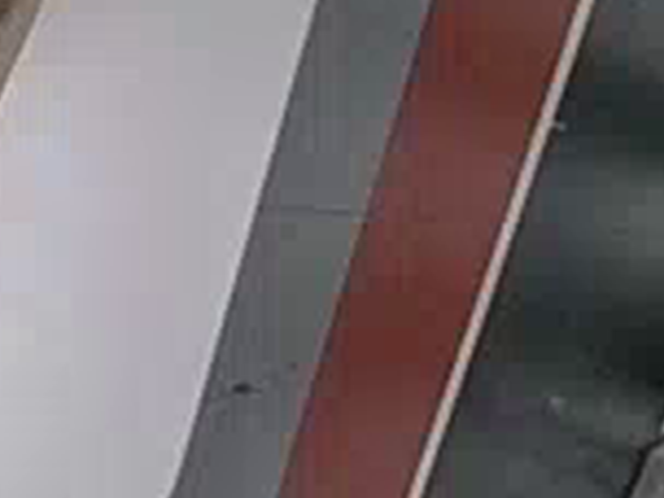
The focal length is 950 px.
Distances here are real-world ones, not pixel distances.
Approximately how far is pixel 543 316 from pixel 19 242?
11.044ft

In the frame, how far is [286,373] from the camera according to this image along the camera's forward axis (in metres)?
2.219

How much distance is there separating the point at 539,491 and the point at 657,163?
1.572 m

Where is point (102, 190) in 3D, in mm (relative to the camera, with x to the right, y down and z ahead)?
(-104, -27, 419)

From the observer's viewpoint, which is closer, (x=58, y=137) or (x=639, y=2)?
(x=58, y=137)

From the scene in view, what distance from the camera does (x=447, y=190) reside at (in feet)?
8.506

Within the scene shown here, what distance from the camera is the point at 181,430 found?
526mm

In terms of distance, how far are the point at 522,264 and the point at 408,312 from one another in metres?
0.748

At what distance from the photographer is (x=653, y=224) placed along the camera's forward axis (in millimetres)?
4450

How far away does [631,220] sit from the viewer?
4.163m

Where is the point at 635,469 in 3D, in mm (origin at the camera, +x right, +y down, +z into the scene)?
(1910, 1406, 6233)

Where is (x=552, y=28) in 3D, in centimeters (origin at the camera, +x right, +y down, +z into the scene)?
(62.0, -63.1, 278.3)

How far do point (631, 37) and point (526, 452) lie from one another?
175.6 centimetres

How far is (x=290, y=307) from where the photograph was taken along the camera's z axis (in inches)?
83.96

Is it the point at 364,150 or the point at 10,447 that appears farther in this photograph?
the point at 364,150

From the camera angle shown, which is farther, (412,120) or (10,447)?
(412,120)

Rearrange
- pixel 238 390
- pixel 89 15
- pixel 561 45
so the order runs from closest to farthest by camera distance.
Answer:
pixel 89 15
pixel 238 390
pixel 561 45

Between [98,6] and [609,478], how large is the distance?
5746 mm

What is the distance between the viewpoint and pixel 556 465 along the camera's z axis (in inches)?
180.15

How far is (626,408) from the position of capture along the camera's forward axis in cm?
537.6

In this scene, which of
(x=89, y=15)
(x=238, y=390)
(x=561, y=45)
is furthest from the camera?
(x=561, y=45)

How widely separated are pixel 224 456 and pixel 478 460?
1707 millimetres

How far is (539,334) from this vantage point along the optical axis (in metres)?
3.673
